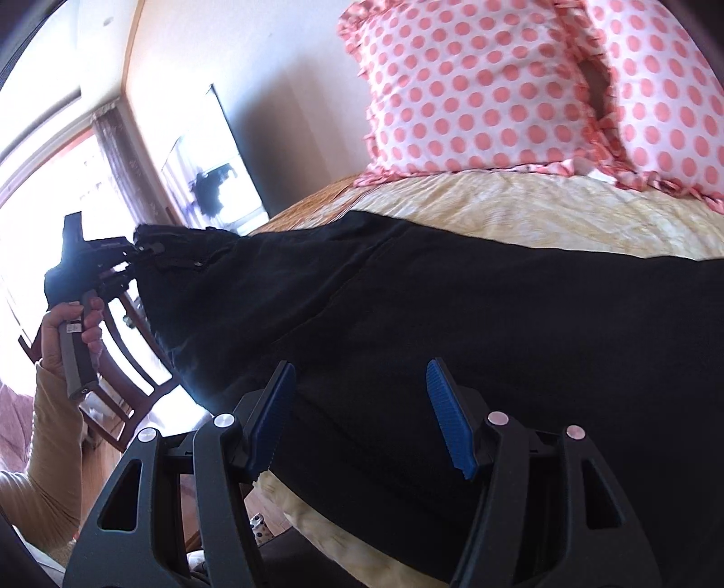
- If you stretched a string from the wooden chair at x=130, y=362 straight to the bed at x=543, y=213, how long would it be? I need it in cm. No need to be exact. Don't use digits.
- Ninety-one centimetres
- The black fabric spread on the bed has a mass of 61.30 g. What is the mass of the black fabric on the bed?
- The black fabric has a mass of 61.30 g.
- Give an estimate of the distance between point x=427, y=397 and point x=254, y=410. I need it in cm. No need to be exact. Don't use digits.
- Eight centimetres
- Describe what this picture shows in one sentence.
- A wide-angle view of a bedroom shows black fabric spread over a bed with pink polka-dot pillows, while a person's hand at the left holds a black gripper device by the fabric and another gripper's jaws are visible in the foreground.
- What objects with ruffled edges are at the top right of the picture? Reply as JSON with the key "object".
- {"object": "pillows"}
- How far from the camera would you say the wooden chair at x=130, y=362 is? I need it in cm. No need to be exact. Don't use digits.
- Fifty-five centimetres
